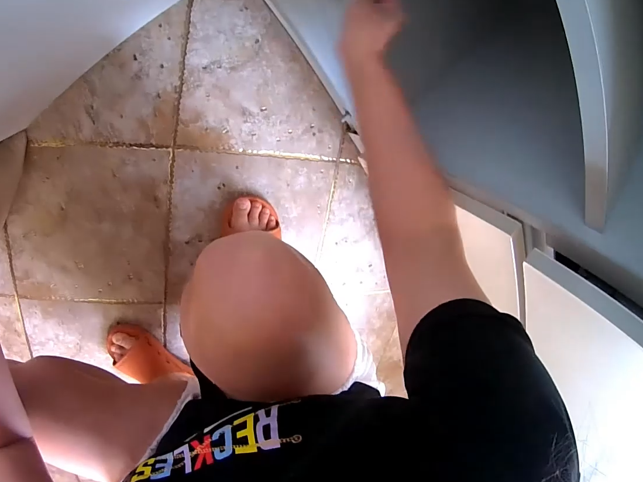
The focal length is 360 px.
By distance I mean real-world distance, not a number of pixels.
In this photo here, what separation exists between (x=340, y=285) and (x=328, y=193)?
22.7 cm

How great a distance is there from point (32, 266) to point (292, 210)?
492 millimetres

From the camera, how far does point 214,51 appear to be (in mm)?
484

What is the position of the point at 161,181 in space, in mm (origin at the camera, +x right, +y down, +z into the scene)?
(-255, -94, 532)

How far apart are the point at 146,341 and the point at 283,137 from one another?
1.499ft

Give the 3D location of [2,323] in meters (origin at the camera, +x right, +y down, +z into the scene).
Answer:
(-0.613, 0.189, 0.494)

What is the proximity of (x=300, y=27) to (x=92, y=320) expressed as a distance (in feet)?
2.069

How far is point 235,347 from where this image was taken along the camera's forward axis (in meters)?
0.245

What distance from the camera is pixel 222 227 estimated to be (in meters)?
0.606

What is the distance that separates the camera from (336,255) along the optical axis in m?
0.758

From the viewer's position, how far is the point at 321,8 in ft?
1.241

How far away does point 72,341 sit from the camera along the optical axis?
0.584m

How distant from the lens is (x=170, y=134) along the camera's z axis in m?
0.512

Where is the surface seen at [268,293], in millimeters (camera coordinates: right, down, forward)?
(-35, 36, 242)

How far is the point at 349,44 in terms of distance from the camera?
345mm

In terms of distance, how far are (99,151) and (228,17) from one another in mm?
296

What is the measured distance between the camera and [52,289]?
52.0 centimetres

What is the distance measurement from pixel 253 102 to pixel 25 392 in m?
0.540
